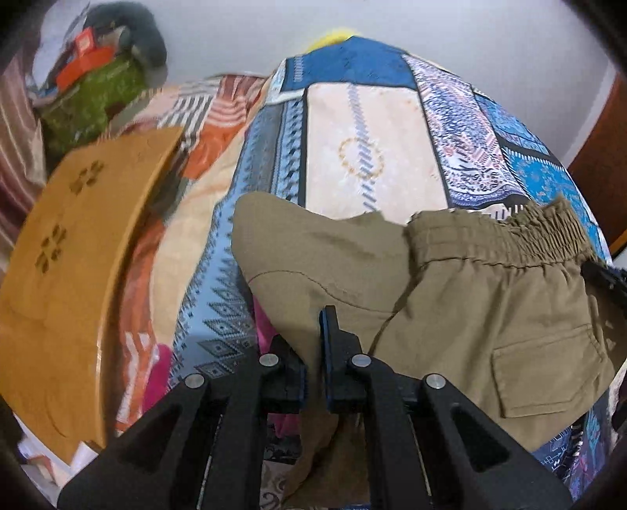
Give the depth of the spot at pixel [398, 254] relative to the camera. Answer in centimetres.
15.5
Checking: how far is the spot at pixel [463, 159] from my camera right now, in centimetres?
26.0
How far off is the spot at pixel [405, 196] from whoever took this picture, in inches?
9.3
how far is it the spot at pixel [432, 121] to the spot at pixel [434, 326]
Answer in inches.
11.5
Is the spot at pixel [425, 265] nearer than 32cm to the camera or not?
yes
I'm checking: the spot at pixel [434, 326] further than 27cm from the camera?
no
